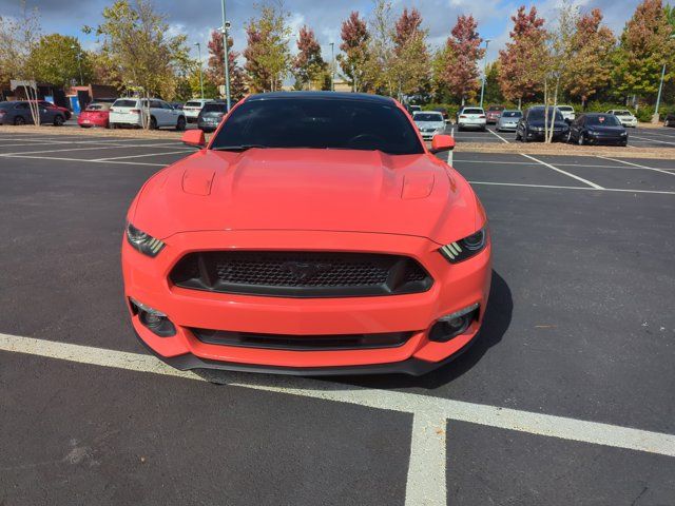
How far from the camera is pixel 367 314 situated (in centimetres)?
211

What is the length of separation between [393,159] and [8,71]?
29.9 m

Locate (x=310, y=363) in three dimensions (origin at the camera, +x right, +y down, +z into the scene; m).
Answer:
(-0.12, 0.50, 2.17)

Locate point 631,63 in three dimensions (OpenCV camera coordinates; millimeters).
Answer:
(30575, -19706, 50000)

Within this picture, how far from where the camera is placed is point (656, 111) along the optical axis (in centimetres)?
4766

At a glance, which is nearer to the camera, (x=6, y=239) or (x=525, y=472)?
(x=525, y=472)

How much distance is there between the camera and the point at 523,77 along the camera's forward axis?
20625 mm

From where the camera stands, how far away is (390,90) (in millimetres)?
28719

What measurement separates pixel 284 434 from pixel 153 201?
4.41 feet

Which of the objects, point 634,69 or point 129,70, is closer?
point 129,70

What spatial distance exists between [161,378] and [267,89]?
46191 mm

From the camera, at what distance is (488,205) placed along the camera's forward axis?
739 cm

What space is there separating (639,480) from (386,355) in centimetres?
112

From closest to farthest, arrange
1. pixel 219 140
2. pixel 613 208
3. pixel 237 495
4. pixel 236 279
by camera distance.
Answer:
1. pixel 237 495
2. pixel 236 279
3. pixel 219 140
4. pixel 613 208

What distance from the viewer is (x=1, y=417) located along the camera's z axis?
2242 millimetres

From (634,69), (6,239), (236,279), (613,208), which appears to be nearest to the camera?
(236,279)

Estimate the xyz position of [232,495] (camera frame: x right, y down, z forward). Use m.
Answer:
(-0.40, 0.93, 1.84)

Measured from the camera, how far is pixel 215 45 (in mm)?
63469

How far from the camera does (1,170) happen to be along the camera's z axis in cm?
1020

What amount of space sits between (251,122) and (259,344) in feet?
6.92

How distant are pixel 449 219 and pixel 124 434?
1810 millimetres

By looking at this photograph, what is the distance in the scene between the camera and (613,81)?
53406 mm

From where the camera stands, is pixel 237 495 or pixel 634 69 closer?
pixel 237 495
